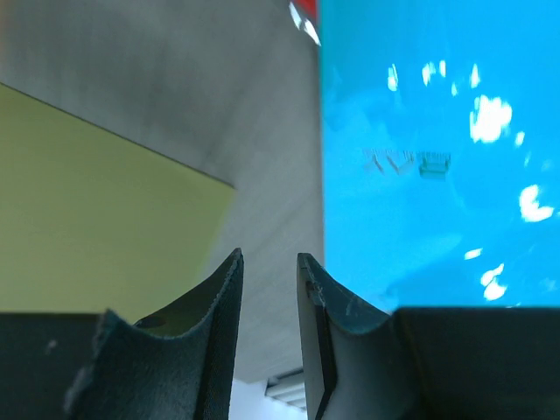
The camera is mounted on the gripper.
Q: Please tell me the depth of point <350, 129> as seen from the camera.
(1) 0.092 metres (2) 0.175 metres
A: (2)
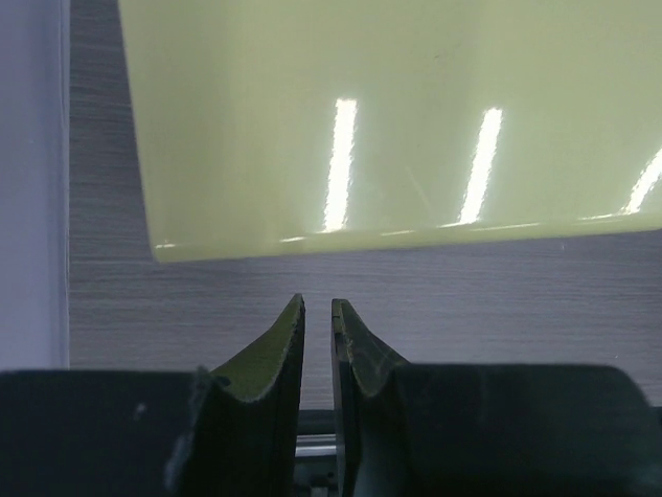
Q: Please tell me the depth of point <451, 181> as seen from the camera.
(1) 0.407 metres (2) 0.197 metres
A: (2)
